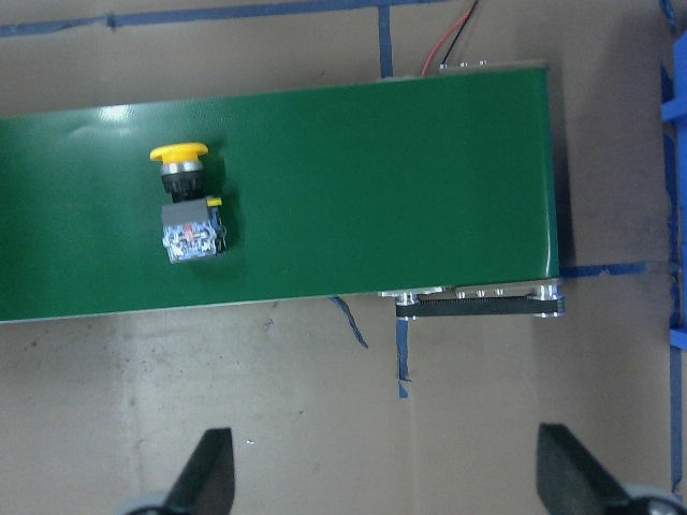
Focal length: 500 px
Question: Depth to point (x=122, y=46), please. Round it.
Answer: 43 centimetres

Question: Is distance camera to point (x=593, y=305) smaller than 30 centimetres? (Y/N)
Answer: N

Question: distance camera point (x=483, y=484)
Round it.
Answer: 45 centimetres

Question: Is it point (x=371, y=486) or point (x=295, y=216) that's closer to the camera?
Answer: point (x=295, y=216)

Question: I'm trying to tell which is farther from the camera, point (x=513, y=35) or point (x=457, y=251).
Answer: point (x=513, y=35)

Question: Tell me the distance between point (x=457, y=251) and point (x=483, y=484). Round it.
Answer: 23 centimetres

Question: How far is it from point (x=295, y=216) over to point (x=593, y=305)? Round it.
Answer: 27 centimetres

